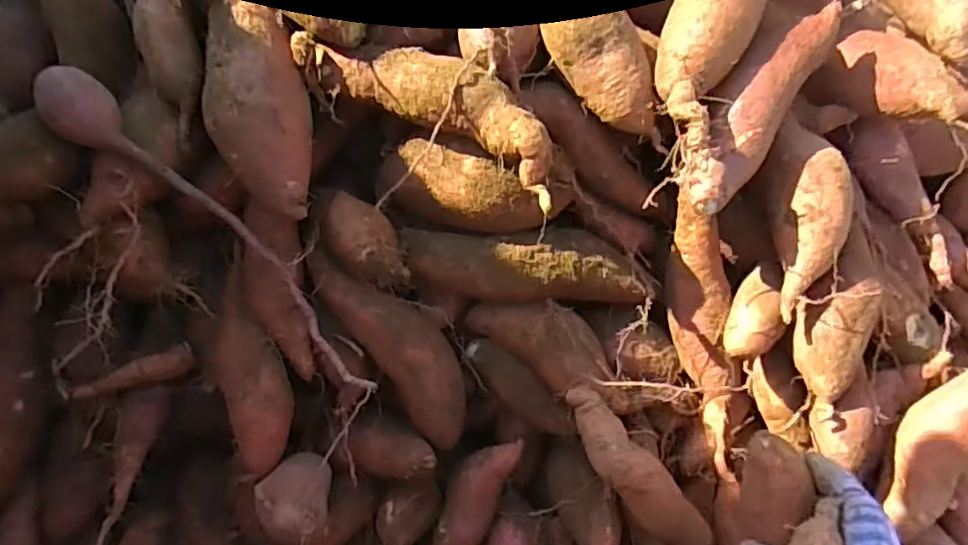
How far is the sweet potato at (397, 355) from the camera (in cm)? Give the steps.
Edges: (318, 249), (458, 442)
Real span ≈ 16.6 cm
Apparent span = √((458 - 318)² + (442 - 249)²) = 238 px
Focal length ≈ 640 px
Distance = focal length × real span / apparent span = 640 × 16.6 / 238 = 44.6 cm
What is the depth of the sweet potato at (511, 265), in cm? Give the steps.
Edges: (409, 268), (646, 273)
Real span ≈ 17.2 cm
Apparent span = √((646 - 409)² + (273 - 268)²) = 237 px
Distance = focal length × real span / apparent span = 640 × 17.2 / 237 = 46.4 cm
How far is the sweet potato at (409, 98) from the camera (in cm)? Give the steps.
Edges: (291, 34), (548, 175)
Real span ≈ 19.4 cm
Apparent span = √((548 - 291)² + (175 - 34)²) = 293 px
Distance = focal length × real span / apparent span = 640 × 19.4 / 293 = 42.4 cm
